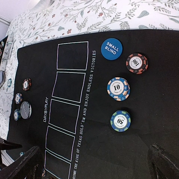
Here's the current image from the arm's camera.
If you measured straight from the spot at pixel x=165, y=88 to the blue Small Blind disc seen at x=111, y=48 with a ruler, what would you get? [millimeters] 139
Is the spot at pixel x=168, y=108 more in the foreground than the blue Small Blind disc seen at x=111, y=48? Yes.
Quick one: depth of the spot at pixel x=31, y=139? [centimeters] 37.0
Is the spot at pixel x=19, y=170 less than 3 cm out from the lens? No.
